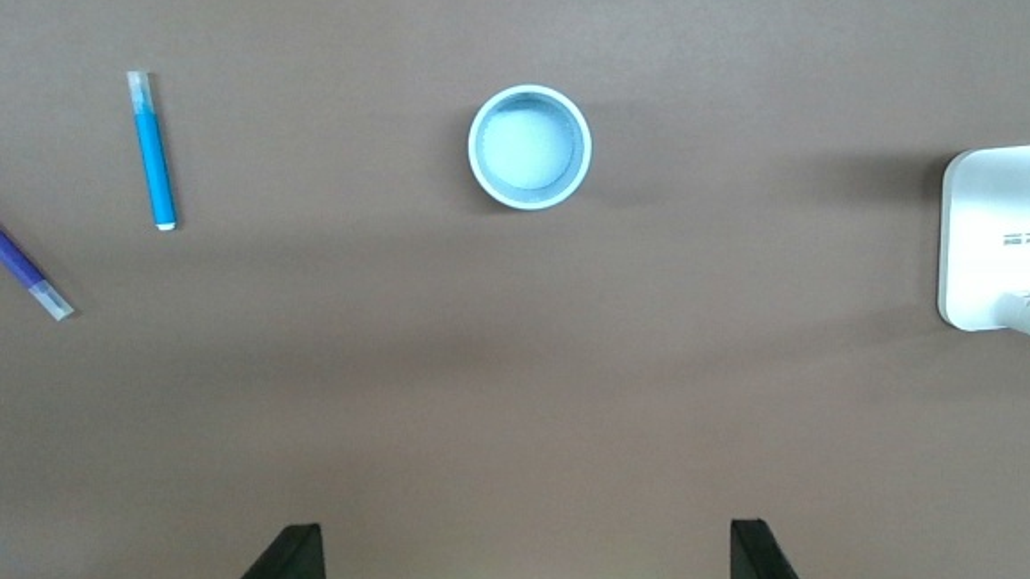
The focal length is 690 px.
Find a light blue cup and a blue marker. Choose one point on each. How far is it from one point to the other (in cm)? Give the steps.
Light blue cup: at (528, 145), depth ≈ 59.4 cm
Blue marker: at (139, 84), depth ≈ 56.7 cm
Offset across the image ≈ 32.4 cm
Depth offset = 59.4 - 56.7 = 2.7 cm
Distance = √(offset across the image² + depth offset²) = √(32.4² + 2.7²) = 32.5 cm
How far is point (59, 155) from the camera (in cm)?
58.2
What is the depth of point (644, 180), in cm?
61.2
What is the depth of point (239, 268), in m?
0.612
